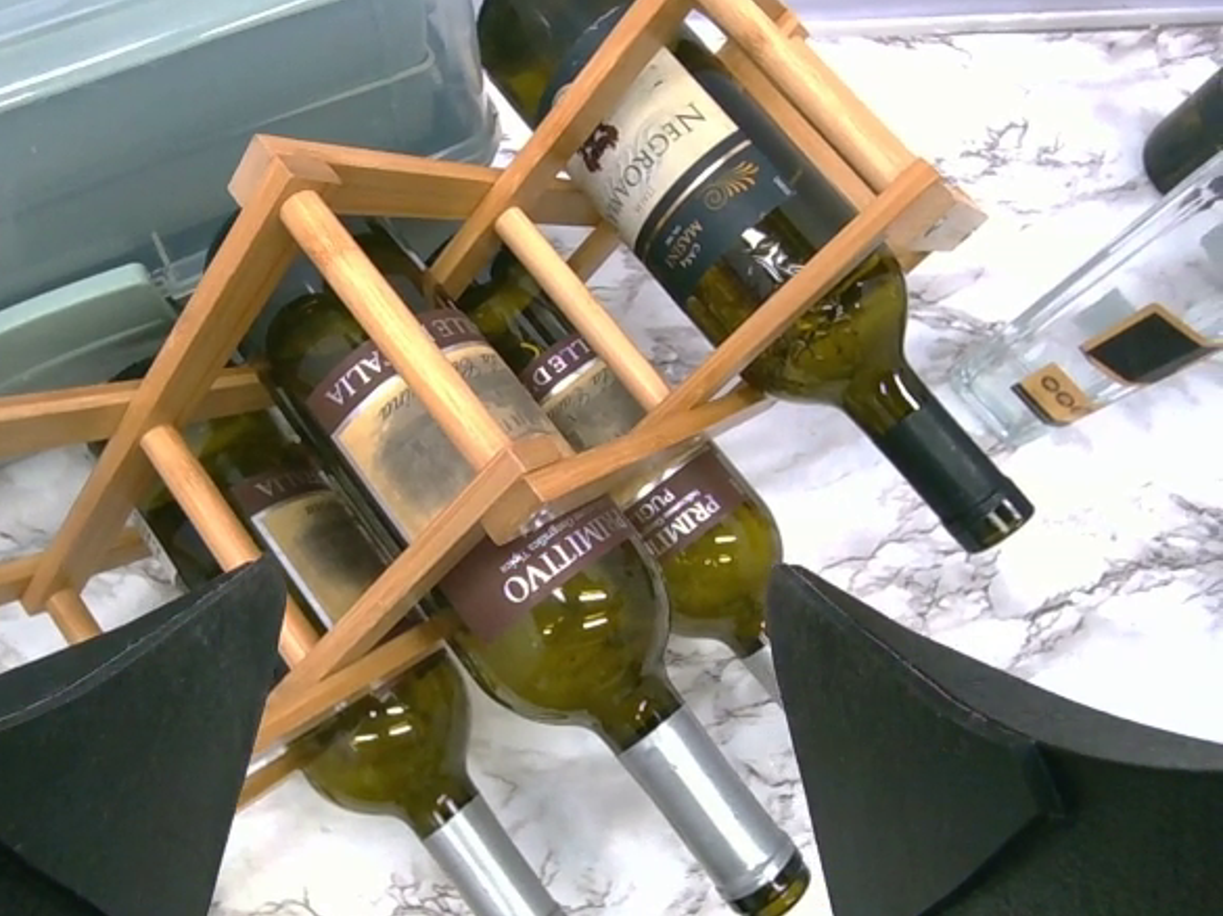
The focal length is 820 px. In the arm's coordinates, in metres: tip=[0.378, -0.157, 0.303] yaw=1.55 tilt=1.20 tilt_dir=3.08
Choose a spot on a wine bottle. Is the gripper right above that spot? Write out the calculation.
Wine bottle: at (389, 756)
Where the gripper would land: (503, 652)
Gap right in the image: about -0.039 m
Gap up in the image: about -0.031 m
Image right, in the arm's axes = (cos(yaw), sin(yaw)) = (cos(1.55), sin(1.55)) = (0.021, 1.000)
Image up, in the arm's axes = (-sin(yaw), cos(yaw)) = (-1.000, 0.021)
Move = gap right * image right + gap up * image up = -0.039 * (0.021, 1.000) + (-0.031) * (-1.000, 0.021) = (0.030, -0.040) m
Target = tip + move = (0.378, -0.157) + (0.030, -0.040) = (0.408, -0.197) m
Distance to move = sqrt(0.030^2 + (-0.040)^2) = 0.050 m
Lined up (within 0.02 m)? 0.050 >= 0.02, so no
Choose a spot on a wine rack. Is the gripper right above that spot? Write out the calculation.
Wine rack: at (295, 187)
Where the gripper would land: (503, 652)
Gap right in the image: about -0.060 m
Gap up in the image: about 0.115 m
Image right, in the arm's axes = (cos(yaw), sin(yaw)) = (cos(1.55), sin(1.55)) = (0.021, 1.000)
Image up, in the arm's axes = (-sin(yaw), cos(yaw)) = (-1.000, 0.021)
Move = gap right * image right + gap up * image up = -0.060 * (0.021, 1.000) + 0.115 * (-1.000, 0.021) = (-0.116, -0.058) m
Target = tip + move = (0.378, -0.157) + (-0.116, -0.058) = (0.262, -0.215) m
Distance to move = sqrt((-0.116)^2 + (-0.058)^2) = 0.130 m
Lined up (within 0.02 m)? 0.130 >= 0.02, so no
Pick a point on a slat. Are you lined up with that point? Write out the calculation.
Slat: at (254, 258)
Where the gripper would land: (503, 652)
Gap right in the image: about -0.075 m
Gap up in the image: about 0.103 m
Image right, in the arm's axes = (cos(yaw), sin(yaw)) = (cos(1.55), sin(1.55)) = (0.021, 1.000)
Image up, in the arm's axes = (-sin(yaw), cos(yaw)) = (-1.000, 0.021)
Move = gap right * image right + gap up * image up = -0.075 * (0.021, 1.000) + 0.103 * (-1.000, 0.021) = (-0.105, -0.073) m
Target = tip + move = (0.378, -0.157) + (-0.105, -0.073) = (0.273, -0.230) m
Distance to move = sqrt((-0.105)^2 + (-0.073)^2) = 0.128 m
Lined up (within 0.02 m)? 0.128 >= 0.02, so no
